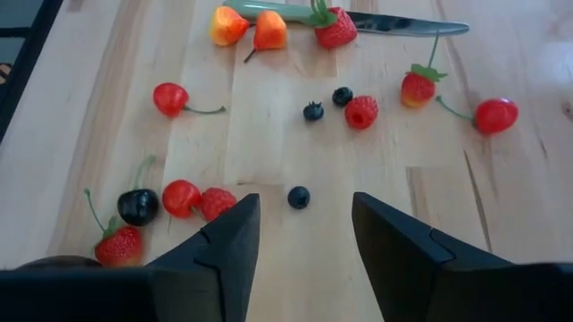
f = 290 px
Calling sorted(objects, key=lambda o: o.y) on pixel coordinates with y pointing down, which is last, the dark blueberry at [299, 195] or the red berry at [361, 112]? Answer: The dark blueberry
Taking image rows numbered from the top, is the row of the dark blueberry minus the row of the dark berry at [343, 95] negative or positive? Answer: Positive
